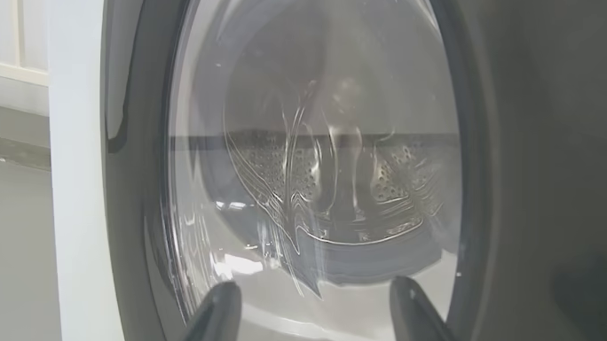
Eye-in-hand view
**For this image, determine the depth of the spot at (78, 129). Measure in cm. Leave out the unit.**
42.0

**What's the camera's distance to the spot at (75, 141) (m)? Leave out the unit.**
0.424

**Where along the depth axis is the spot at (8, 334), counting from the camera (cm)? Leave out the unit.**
68.1

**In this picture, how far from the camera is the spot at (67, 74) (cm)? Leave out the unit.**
40.5

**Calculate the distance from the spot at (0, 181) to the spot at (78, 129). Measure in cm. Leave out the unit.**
87.7

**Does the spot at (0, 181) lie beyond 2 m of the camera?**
no

